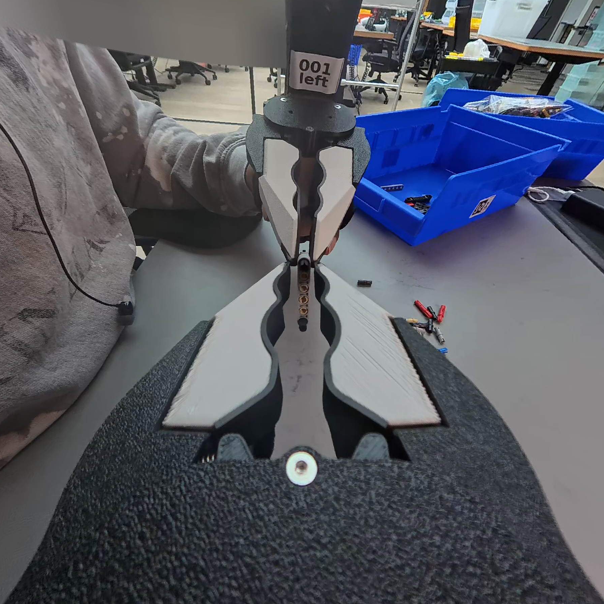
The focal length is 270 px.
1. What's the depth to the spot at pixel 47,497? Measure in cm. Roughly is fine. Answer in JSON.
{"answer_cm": 17}
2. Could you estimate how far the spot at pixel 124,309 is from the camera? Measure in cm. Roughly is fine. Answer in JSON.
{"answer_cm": 24}
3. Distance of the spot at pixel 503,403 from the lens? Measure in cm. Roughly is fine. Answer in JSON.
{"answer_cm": 23}
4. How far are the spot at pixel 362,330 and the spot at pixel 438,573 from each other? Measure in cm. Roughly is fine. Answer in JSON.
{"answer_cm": 6}
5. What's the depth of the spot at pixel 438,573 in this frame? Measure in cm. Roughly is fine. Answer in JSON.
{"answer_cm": 4}
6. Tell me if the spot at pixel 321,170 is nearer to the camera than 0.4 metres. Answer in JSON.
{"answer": true}
